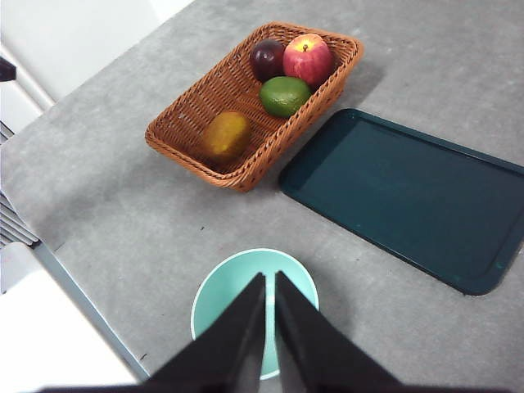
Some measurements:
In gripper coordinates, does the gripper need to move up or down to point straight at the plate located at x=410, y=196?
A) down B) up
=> A
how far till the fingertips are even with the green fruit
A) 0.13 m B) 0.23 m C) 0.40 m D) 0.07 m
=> C
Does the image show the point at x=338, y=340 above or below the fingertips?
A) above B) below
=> B
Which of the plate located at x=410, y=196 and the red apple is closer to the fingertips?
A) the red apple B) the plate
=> B
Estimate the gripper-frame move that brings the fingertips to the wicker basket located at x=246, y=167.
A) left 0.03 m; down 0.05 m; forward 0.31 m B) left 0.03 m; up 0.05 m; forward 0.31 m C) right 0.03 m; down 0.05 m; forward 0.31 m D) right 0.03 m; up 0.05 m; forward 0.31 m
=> A
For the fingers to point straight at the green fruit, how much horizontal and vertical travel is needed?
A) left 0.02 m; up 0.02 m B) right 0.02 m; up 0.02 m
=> B
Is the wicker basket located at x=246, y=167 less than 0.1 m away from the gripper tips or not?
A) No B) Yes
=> A
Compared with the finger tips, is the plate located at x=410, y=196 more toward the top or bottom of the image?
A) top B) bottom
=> A
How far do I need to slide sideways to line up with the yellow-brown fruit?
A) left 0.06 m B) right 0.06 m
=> A
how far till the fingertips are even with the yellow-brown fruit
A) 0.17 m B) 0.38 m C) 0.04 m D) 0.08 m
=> B
